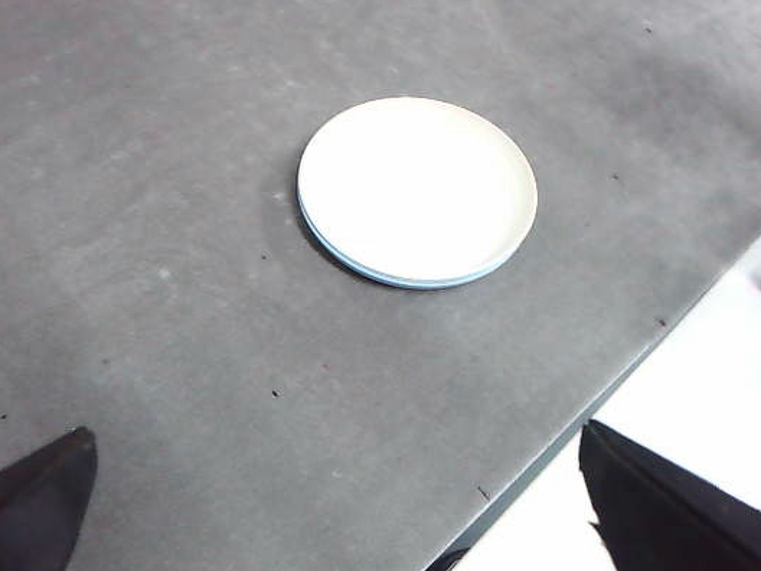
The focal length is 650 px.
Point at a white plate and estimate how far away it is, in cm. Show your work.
Location: (418, 193)
Opposite edges: (299, 192), (536, 192)
Span in the image = 536 - 299 = 237 px
Physical span ≈ 20.7 cm
Distance = focal length * physical span / span in the image = 650 * 20.7 / 237 = 56.8 cm
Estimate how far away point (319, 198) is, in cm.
55.2
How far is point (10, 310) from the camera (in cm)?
48.8
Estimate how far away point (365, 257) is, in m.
0.524
